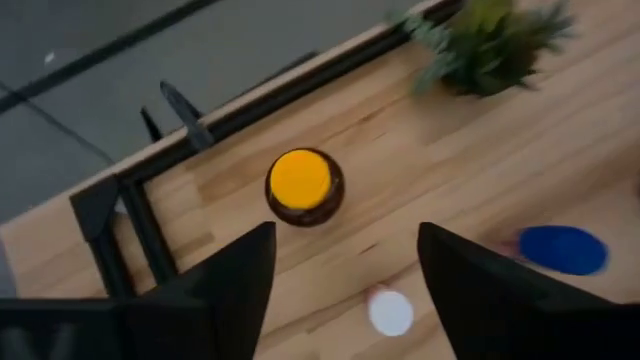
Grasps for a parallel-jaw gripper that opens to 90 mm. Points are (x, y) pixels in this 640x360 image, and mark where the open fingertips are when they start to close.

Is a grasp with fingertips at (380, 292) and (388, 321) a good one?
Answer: No

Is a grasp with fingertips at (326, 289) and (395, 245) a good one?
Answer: No

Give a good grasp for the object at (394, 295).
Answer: [[362, 324], [410, 289]]

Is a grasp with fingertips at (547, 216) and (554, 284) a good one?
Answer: Yes

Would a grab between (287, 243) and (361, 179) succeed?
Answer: No

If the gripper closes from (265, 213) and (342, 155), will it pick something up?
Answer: Yes

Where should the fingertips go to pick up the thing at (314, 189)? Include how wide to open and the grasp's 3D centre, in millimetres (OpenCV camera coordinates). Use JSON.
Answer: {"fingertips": [[289, 141], [324, 234]], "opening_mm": 86, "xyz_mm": [-13, 3, 277]}

